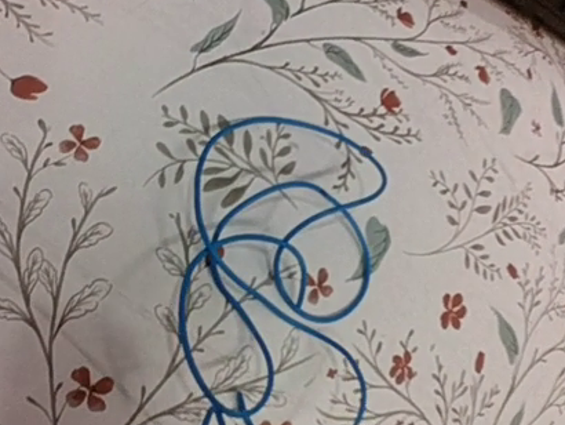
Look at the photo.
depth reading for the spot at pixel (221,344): 14cm.
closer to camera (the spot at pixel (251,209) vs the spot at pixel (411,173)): The spot at pixel (251,209).
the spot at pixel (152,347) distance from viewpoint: 13cm.
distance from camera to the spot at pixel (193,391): 14cm.
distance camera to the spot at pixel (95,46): 14cm.
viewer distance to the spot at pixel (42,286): 12cm.
